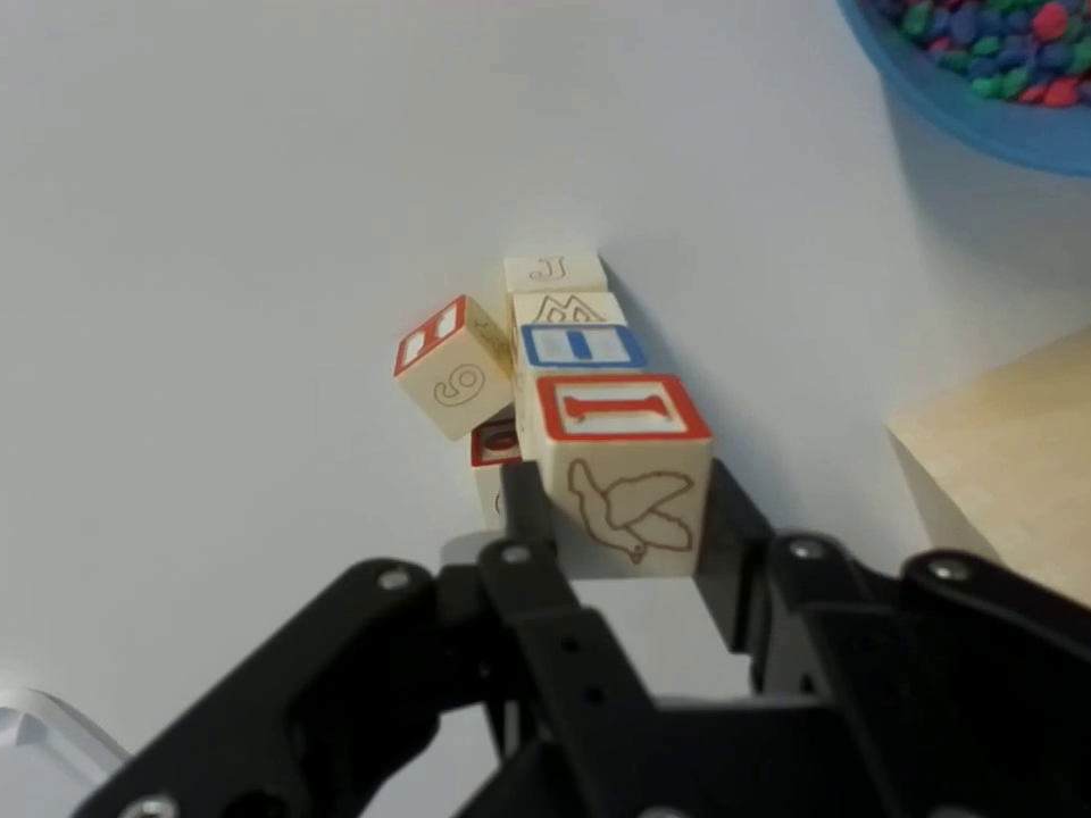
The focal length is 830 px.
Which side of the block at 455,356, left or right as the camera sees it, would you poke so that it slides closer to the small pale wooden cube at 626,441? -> left
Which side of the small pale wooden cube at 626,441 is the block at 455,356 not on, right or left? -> right
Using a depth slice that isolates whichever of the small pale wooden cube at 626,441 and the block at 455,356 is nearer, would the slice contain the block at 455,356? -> no
